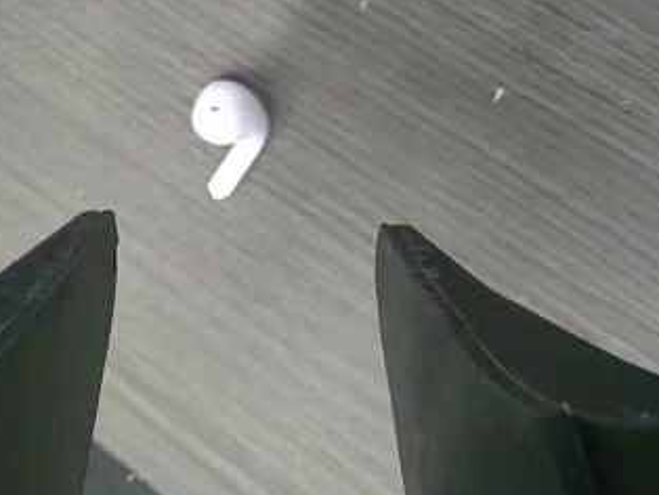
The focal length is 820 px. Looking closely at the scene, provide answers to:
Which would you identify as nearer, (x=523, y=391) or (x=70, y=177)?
(x=523, y=391)

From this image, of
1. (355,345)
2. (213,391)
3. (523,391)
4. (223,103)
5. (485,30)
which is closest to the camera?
(523,391)

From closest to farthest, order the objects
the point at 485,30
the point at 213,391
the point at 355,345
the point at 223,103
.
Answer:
the point at 485,30
the point at 223,103
the point at 355,345
the point at 213,391

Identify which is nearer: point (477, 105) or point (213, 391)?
point (477, 105)

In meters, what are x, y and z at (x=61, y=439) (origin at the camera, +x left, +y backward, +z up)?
(0.038, -0.117, -0.027)

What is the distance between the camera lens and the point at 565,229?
0.593 ft

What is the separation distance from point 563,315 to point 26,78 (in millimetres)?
151

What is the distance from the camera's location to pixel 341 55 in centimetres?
18.1

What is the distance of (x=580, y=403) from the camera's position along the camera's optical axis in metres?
0.074

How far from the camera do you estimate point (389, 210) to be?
19.4cm

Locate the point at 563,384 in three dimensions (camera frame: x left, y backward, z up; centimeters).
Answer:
(-2.2, -8.1, -1.3)

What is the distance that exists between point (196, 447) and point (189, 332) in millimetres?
41

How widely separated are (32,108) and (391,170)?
104 millimetres

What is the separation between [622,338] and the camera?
0.187m

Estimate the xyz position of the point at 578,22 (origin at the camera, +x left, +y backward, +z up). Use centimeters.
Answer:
(-4.9, -16.1, 4.4)

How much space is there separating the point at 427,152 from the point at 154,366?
0.365ft

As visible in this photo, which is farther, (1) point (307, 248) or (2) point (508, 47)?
(1) point (307, 248)

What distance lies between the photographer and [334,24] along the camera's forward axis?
179 mm

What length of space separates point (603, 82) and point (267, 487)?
152 millimetres

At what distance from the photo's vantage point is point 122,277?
0.235 meters

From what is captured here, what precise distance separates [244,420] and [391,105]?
4.22 inches

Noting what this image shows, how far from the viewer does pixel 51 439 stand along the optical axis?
112 millimetres

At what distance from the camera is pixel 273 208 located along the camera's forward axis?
206 millimetres
